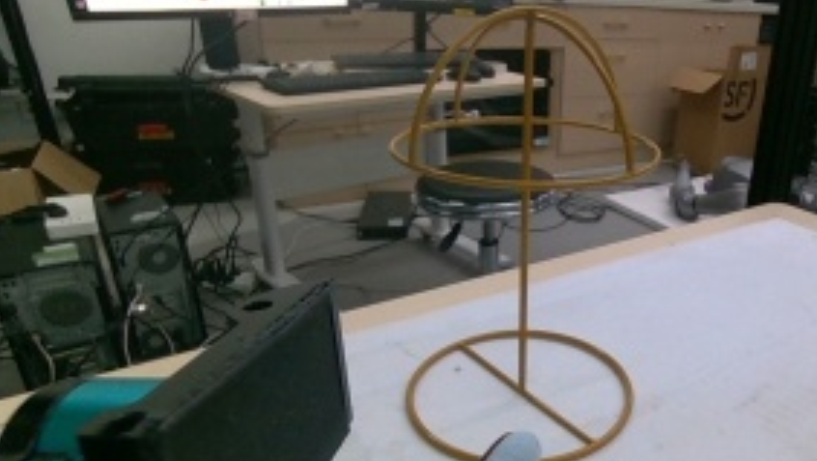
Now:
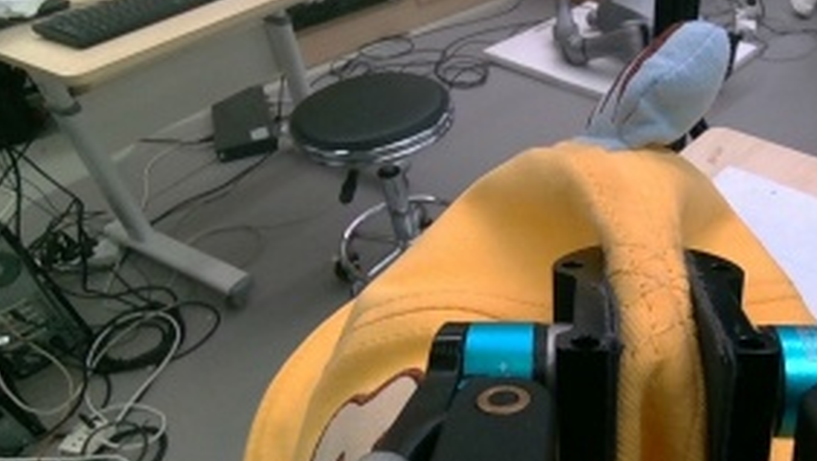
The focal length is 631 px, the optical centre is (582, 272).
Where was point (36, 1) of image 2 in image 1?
[268, 69]
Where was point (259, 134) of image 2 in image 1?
[394, 222]
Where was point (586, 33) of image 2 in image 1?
[699, 192]
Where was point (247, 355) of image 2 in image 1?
hidden
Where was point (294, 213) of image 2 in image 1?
[402, 284]
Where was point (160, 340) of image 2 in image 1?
hidden
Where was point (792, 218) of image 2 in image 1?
out of view
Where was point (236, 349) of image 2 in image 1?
hidden
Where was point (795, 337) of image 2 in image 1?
moved
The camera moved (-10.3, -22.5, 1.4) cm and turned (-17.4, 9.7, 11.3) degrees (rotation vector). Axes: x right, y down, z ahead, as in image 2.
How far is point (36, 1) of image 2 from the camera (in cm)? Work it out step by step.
Same point in image 1: (268, 69)
Lens distortion: small
Corrected for the turn = (268, 69) rotated by (17.4, -9.7, -11.3) degrees = (-13, -113)
Disparity in y = -113 - 1 = -114 px
Pixels from centre = -113 - 272 = -385 px
Depth = (focal length × move down - pixels from centre × move ahead) / disparity = (631 × (-22.5) - (-385) × 1.4) / (-114) = (-14197.5 - (-539)) / (-114) = -13658.5 / (-114) = 119.8 cm
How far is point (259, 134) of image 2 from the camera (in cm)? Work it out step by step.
Same point in image 1: (394, 222)
Lens distortion: small
Corrected for the turn = (394, 222) rotated by (17.4, -9.7, -11.3) degrees = (225, 64)
Disparity in y = 64 - 134 = -70 px
Pixels from centre = 64 - 272 = -208 px
Depth = (focal length × move down - pixels from centre × move ahead) / disparity = (631 × (-22.5) - (-208) × 1.4) / (-70) = (-14197.5 - (-291.2)) / (-70) = -13906.3 / (-70) = 198.7 cm
